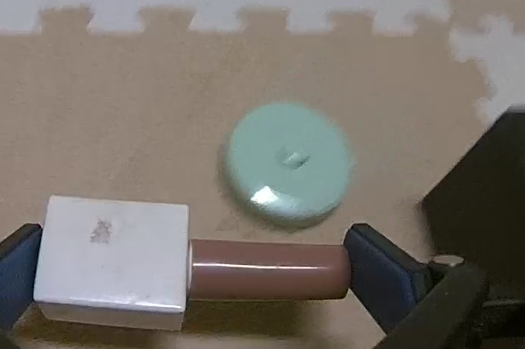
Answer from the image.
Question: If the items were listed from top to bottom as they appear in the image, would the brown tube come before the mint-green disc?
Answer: no

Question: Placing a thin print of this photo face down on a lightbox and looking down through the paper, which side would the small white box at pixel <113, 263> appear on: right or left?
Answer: right

